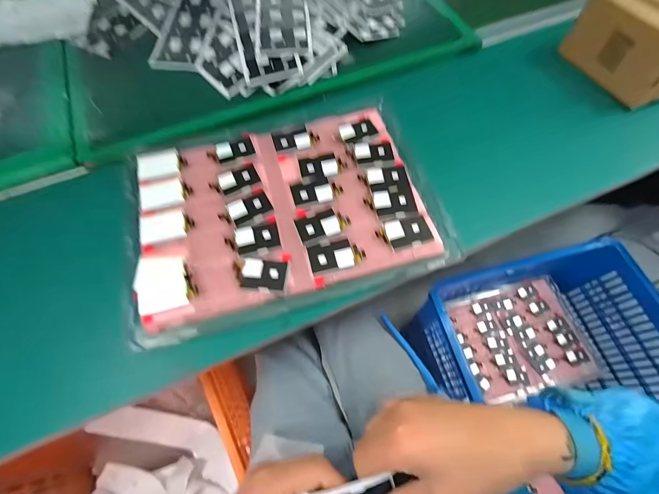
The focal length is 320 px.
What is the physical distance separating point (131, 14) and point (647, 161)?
0.884m

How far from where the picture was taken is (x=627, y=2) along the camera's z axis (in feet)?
1.355

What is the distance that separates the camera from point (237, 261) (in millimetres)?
334

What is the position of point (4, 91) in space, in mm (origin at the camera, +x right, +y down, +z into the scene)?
(-442, -211, 435)

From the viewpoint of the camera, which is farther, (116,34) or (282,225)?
(116,34)

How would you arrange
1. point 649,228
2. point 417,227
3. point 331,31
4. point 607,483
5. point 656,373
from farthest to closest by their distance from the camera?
point 649,228 > point 656,373 > point 331,31 > point 417,227 > point 607,483

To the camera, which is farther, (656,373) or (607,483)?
(656,373)

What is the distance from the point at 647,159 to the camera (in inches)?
20.95

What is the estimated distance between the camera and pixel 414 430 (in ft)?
0.718

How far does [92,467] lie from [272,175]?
899 mm

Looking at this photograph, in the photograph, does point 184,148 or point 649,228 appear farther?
point 649,228

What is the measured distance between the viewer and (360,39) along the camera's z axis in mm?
480

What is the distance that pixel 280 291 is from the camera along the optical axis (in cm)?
31.9

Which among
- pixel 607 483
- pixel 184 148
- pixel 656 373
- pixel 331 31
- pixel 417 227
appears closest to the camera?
pixel 607 483

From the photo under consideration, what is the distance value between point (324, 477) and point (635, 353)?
0.861 metres

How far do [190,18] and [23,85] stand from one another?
25.1 centimetres

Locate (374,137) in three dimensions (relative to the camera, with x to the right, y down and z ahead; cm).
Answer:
(5.8, -14.0, 40.9)

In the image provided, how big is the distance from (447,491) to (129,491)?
0.869m

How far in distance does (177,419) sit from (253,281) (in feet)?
2.112

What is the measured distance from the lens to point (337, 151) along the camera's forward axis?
39.6 cm

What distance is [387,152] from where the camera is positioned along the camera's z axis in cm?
39.7

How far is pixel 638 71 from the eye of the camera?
0.424 metres

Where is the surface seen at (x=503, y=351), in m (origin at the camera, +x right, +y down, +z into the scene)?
(0.409, 0.244, 0.750)
